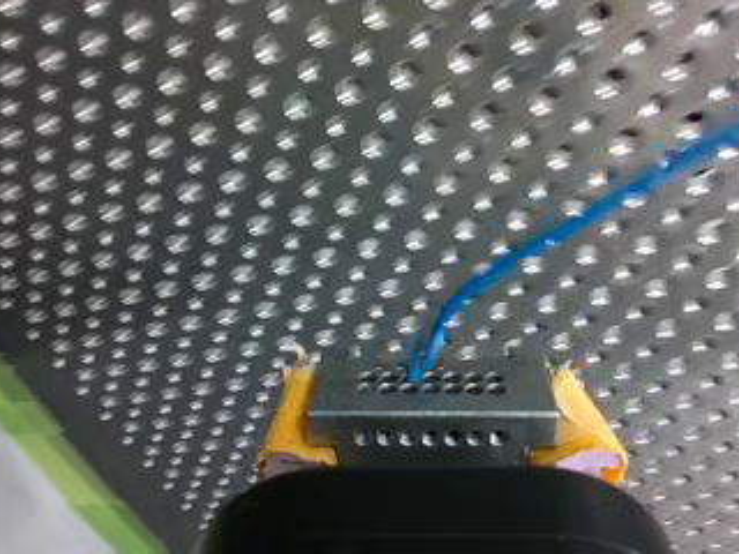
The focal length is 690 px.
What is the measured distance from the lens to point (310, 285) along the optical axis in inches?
11.37

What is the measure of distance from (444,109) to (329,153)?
47 mm

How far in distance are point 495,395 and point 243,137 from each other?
0.17m

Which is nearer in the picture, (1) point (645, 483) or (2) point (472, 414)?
(2) point (472, 414)

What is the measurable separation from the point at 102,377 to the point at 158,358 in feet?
0.13

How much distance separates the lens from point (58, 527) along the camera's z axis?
1.597ft

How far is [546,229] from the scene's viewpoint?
24.3 cm

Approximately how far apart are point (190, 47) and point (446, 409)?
174 millimetres

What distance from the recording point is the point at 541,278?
0.26m

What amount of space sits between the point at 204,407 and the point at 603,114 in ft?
0.80

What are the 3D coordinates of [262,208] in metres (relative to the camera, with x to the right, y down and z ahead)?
(-0.041, -0.026, 0.270)

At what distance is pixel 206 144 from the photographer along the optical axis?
25.8cm

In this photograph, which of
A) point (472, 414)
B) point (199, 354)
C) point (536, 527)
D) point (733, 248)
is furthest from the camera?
point (199, 354)

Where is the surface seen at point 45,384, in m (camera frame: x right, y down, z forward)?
(-0.170, 0.057, 0.380)

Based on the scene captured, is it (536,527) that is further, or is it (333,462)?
(333,462)

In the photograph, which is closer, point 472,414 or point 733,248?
point 472,414

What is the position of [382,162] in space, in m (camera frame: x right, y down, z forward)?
(0.005, -0.040, 0.244)

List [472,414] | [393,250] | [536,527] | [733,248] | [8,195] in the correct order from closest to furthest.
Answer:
[536,527] < [472,414] < [733,248] < [393,250] < [8,195]

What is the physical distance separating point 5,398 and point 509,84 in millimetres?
330

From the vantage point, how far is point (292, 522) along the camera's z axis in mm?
76

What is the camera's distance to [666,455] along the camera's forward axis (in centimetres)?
29.7

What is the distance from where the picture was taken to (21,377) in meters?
0.38

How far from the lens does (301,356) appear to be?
0.32 m
